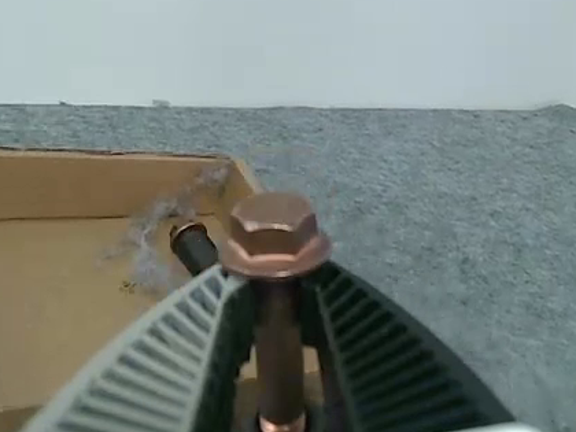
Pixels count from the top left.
The distance separating pixel (x=524, y=246) and the copper bolt seen at (x=277, y=239) is roughly 371 millimeters.
The range from the camera to the copper bolt seen at (x=277, y=239) is 116 millimeters.
Pixel (x=524, y=246) is at a depth of 443 millimeters.
As the crow flies, pixel (x=390, y=425) to pixel (x=240, y=65) is 453 millimeters.
